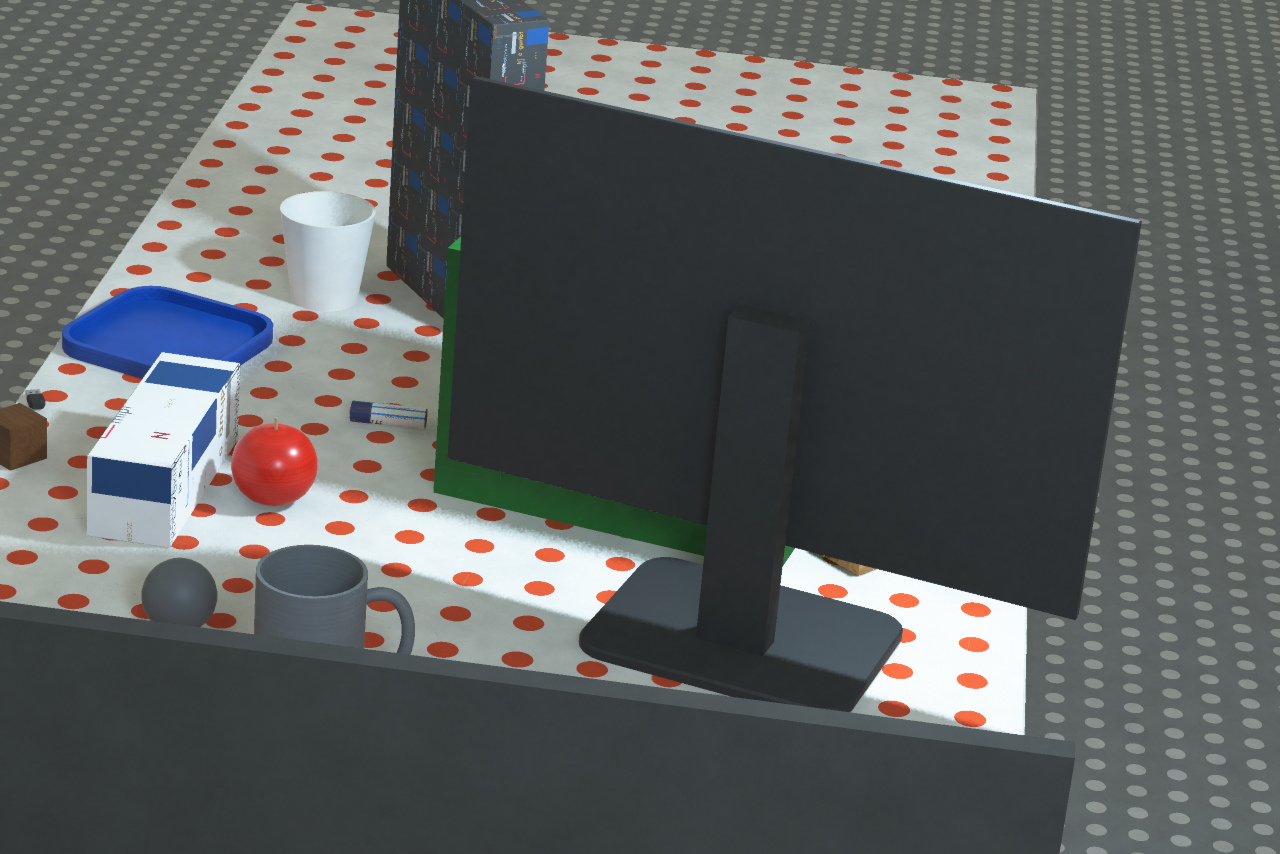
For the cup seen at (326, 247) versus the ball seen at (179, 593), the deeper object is the cup.
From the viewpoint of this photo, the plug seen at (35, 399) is 9.0 ft away.
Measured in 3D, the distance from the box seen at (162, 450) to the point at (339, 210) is 1.7 ft.
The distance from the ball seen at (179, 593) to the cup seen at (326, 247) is 2.0 ft.
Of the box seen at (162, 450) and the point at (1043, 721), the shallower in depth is the box seen at (162, 450).
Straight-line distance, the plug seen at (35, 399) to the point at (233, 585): 1.1 ft.
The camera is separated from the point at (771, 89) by 11.9 ft.
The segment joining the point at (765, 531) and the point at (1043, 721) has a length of 5.7 ft.
